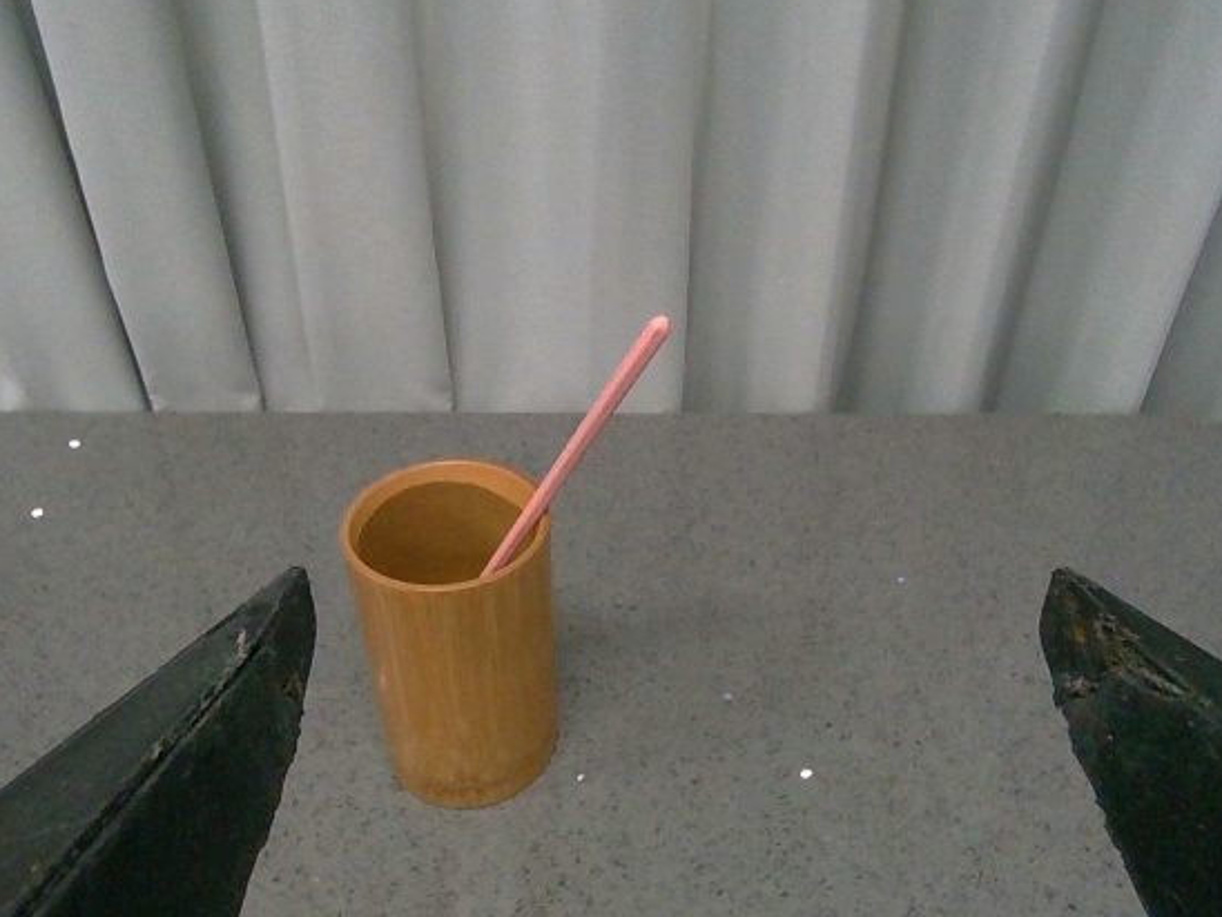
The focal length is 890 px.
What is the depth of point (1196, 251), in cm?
60.0
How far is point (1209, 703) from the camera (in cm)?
7.5
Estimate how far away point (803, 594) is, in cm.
49.2
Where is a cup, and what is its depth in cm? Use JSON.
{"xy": [460, 643], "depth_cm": 32.9}
